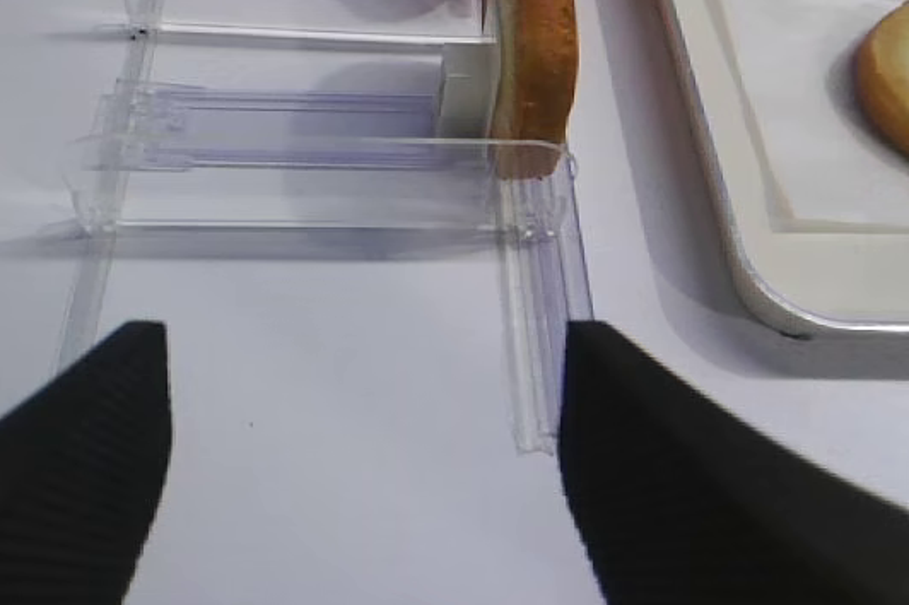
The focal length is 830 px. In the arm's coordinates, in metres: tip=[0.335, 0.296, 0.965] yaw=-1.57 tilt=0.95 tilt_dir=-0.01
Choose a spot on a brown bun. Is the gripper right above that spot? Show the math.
Brown bun: pixel (884, 53)
Where the gripper would land: (363, 567)
Gap right in the image ≈ 0.220 m
Gap up in the image ≈ 0.194 m
Image right, in the arm's axes = (cos(yaw), sin(yaw)) = (cos(-1.57), sin(-1.57)) = (0.001, -1.000)
Image up, in the arm's axes = (-sin(yaw), cos(yaw)) = (1.000, 0.001)
Move = gap right × image right + gap up × image up = 0.220 × (0.001, -1.000) + 0.194 × (1.000, 0.001) = (0.194, -0.220) m
Target = tip + move = (0.335, 0.296) + (0.194, -0.220) = (0.529, 0.076) m
Length of the move = √(0.194² + (-0.220)²) = 0.293 m
Lined up (within 0.02 m)? 0.293 ≥ 0.02, so no
